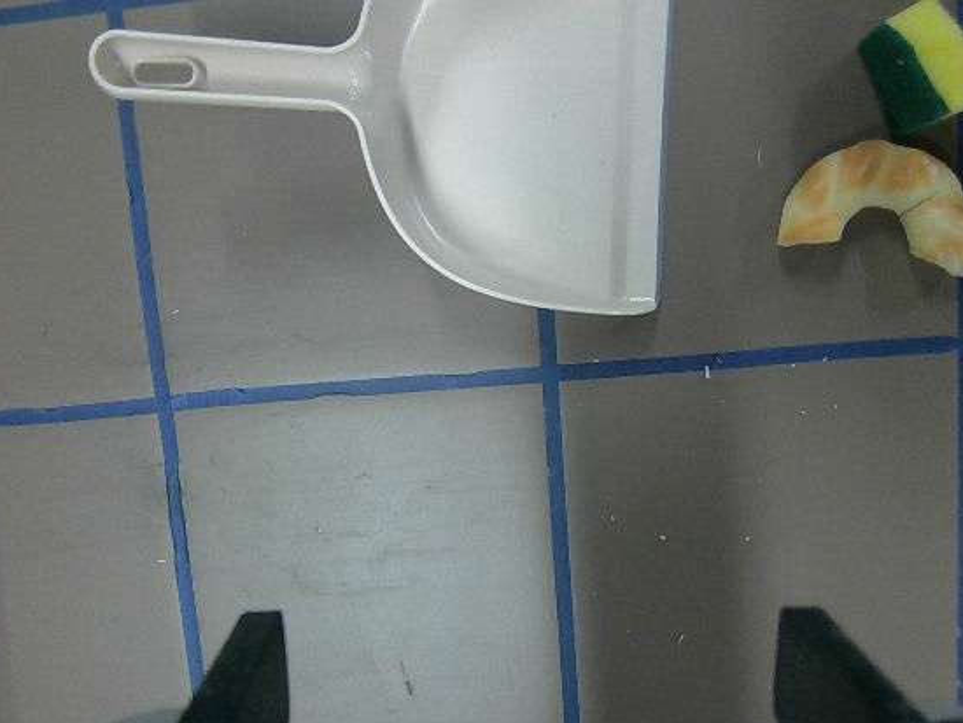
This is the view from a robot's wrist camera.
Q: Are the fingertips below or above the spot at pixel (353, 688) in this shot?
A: above
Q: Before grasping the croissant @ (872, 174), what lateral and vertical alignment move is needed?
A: 7.6 in to the right and 4.3 in up
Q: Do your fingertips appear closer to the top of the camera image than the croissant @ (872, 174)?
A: no
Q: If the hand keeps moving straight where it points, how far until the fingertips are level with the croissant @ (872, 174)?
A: 12.1 in
